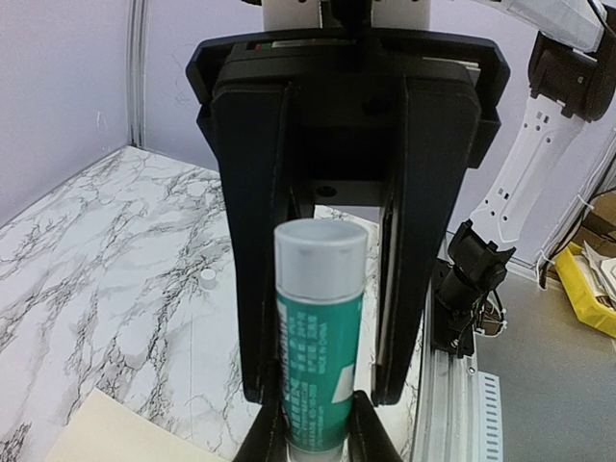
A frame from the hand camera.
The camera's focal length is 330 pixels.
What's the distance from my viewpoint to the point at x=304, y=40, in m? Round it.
0.08 metres
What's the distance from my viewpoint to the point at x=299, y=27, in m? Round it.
0.09 metres
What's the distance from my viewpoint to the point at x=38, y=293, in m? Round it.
0.33 metres
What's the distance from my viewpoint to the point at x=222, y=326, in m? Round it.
0.37 metres
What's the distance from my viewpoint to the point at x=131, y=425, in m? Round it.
0.25 metres
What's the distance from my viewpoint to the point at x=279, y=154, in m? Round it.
0.07 metres
